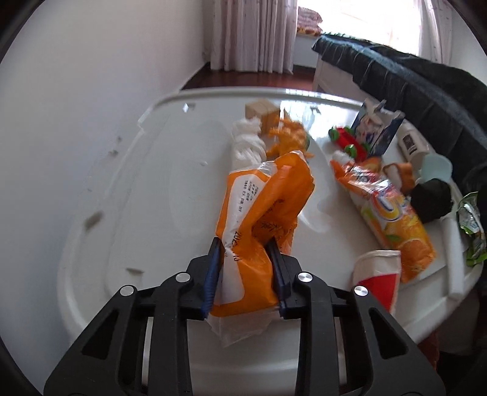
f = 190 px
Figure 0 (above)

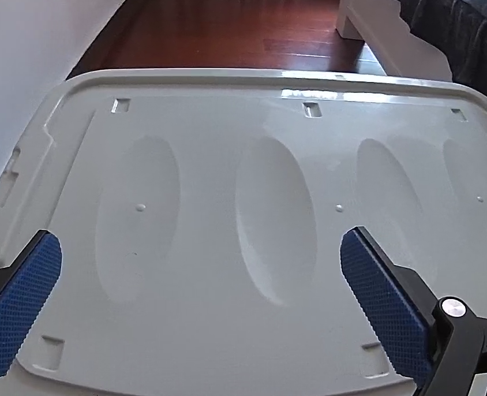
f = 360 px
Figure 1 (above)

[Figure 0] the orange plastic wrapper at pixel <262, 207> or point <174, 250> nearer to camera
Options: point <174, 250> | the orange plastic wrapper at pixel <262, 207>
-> the orange plastic wrapper at pixel <262, 207>
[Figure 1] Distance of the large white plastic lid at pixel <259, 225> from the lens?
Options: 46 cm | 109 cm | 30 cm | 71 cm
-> 30 cm
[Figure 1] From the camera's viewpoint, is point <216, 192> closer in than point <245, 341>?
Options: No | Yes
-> No
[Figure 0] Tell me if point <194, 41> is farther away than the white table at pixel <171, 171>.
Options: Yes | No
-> Yes
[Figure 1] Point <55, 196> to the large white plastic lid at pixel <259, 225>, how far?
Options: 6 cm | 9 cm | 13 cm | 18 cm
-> 18 cm
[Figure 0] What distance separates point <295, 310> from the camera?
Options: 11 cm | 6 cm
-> 6 cm
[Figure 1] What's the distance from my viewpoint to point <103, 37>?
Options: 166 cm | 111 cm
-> 111 cm
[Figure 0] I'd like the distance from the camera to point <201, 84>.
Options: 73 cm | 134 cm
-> 134 cm
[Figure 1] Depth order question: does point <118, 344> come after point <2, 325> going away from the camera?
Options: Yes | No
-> Yes
